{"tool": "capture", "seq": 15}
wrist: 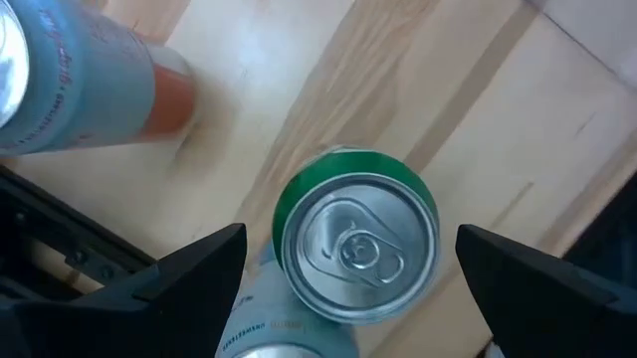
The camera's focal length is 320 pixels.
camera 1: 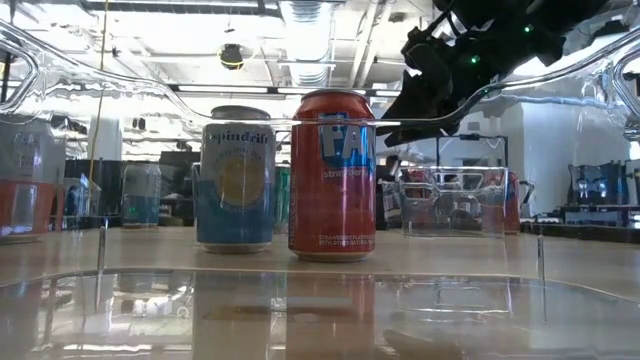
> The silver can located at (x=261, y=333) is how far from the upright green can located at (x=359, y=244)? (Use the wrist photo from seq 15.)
My estimate is 0.050 m.
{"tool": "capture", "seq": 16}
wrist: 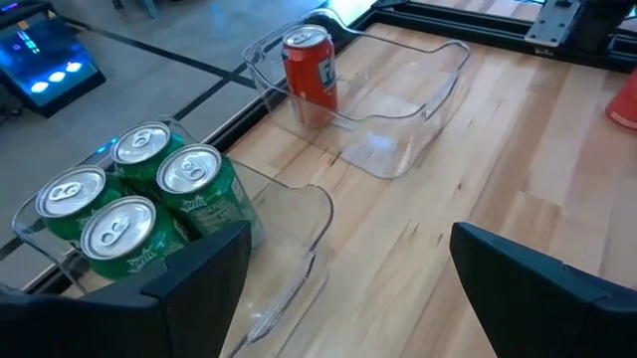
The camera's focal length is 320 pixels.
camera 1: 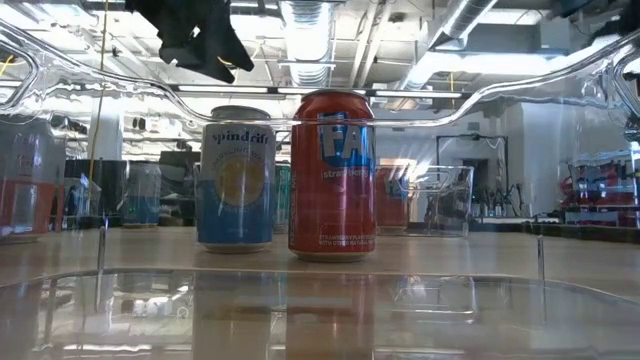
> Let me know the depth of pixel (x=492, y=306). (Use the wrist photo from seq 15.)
Looks like 0.087 m.
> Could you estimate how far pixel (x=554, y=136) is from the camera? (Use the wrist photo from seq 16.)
I'd estimate 0.415 m.
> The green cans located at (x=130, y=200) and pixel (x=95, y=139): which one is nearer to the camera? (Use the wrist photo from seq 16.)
The nearer one is the green cans located at (x=130, y=200).
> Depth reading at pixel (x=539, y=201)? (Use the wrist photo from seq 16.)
It's roughly 0.359 m from the lens.
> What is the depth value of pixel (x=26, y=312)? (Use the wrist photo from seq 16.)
Somewhere near 0.035 m.
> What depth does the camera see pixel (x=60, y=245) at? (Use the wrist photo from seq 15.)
I'd estimate 0.225 m.
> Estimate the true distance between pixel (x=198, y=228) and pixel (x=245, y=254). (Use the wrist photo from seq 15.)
About 0.152 m, straight-line.
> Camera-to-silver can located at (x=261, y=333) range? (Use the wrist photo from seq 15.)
The silver can located at (x=261, y=333) sits about 0.118 m away.
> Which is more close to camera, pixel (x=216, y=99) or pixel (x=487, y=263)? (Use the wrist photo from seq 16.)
Pixel (x=487, y=263), it seems.
